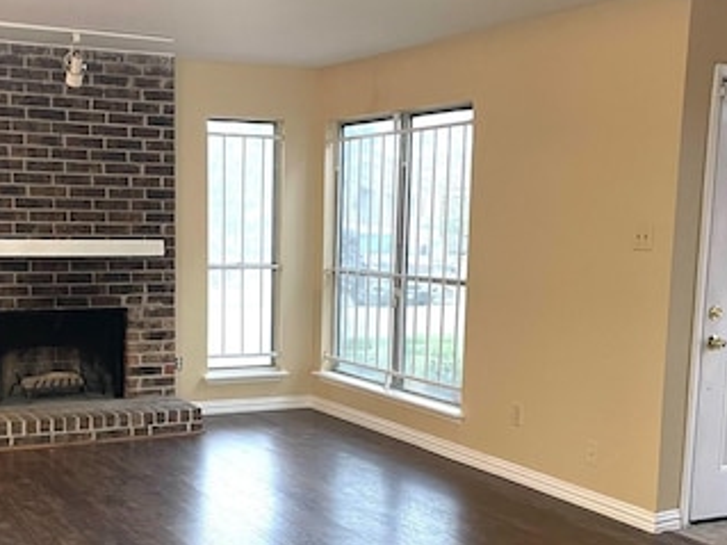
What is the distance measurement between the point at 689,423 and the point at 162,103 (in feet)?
12.9

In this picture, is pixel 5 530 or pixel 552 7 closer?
pixel 5 530

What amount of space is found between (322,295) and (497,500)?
109 inches

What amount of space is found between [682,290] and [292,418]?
3.25m

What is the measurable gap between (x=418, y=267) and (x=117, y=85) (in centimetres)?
227

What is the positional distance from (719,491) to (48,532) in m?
3.10

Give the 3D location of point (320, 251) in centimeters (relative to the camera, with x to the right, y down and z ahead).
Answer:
(-32, -14, 758)

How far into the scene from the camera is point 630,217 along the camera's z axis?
194 inches

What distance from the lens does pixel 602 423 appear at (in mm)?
5042

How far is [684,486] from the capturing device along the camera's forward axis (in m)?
4.83

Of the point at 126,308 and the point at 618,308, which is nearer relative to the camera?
the point at 618,308

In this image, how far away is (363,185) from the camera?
725 centimetres

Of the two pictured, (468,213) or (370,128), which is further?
(370,128)

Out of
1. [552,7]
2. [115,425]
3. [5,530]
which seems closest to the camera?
[5,530]

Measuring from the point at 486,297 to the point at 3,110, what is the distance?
3.16m

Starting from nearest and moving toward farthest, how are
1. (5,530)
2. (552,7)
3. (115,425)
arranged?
(5,530), (552,7), (115,425)

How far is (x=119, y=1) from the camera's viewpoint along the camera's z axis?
16.6 feet

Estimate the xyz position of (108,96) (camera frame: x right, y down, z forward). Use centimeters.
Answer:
(-165, -113, 671)

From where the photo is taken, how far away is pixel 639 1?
16.0 ft

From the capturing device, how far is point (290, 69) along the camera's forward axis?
24.5 ft

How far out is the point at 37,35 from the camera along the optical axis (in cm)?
604

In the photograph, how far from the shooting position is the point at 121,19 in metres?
5.57

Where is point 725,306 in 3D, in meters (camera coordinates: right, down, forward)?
(1.63, 0.17, 4.89)
